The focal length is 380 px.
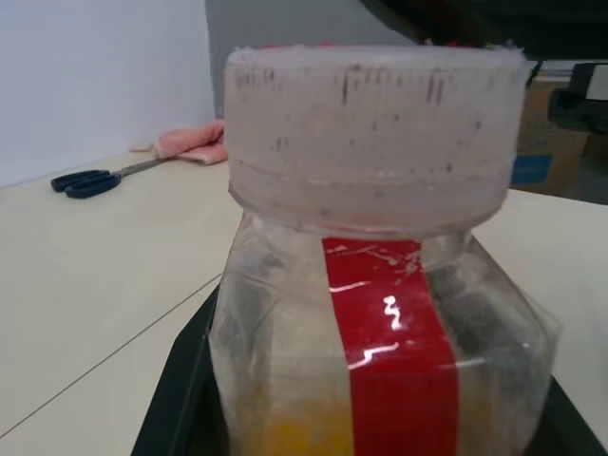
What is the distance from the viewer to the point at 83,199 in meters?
0.47

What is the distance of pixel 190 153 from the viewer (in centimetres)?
59.9

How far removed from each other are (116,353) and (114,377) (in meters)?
0.02

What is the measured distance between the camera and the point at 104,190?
486 mm

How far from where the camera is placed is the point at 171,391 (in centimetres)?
6.0

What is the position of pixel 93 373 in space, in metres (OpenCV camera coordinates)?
(-0.128, 0.088, 0.224)

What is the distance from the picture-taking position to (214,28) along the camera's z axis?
775 millimetres

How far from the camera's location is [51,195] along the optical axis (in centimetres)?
48.1

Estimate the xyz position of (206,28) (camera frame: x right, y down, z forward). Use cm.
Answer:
(-20.5, -42.2, 77.5)

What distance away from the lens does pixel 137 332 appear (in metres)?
0.26

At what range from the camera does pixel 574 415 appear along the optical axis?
6.2 centimetres
